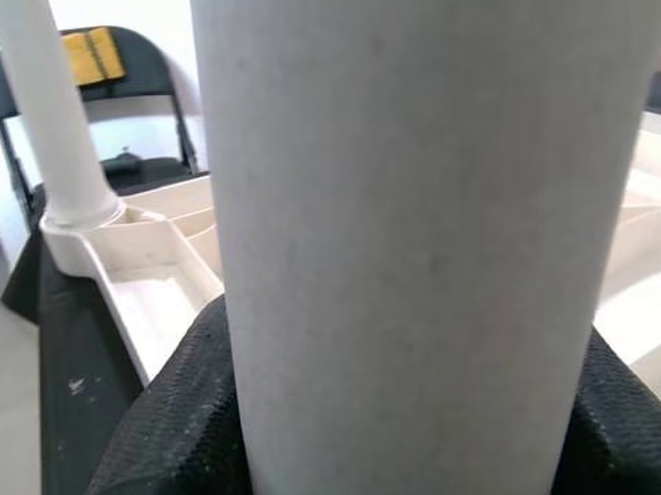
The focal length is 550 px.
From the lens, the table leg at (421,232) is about 5 cm away.
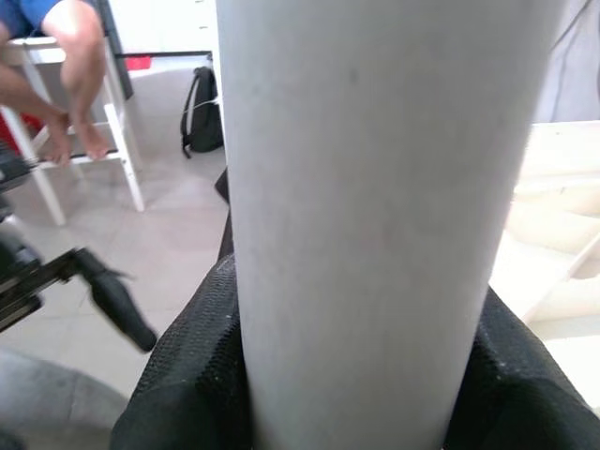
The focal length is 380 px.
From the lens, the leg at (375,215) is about 5 cm away.
